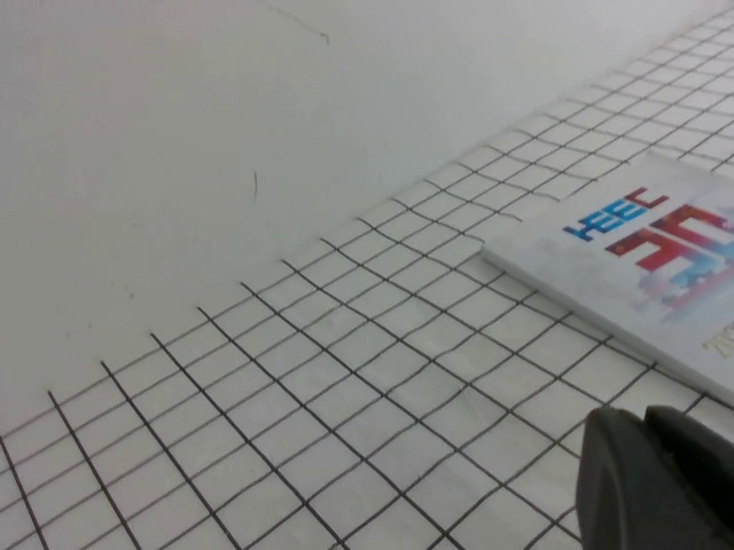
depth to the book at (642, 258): 0.563 metres
